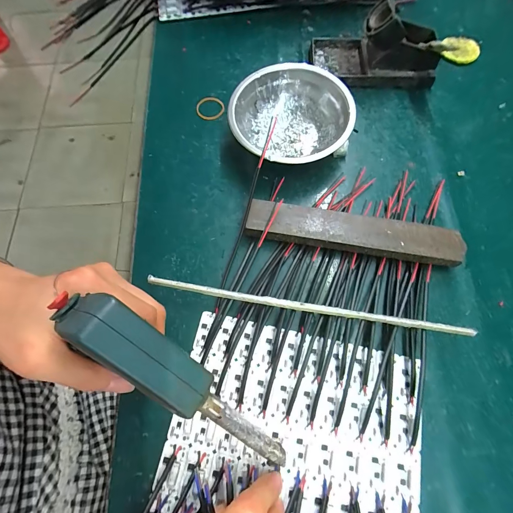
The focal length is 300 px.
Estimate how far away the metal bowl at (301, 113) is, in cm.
32.2
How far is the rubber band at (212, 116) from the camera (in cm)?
36.2
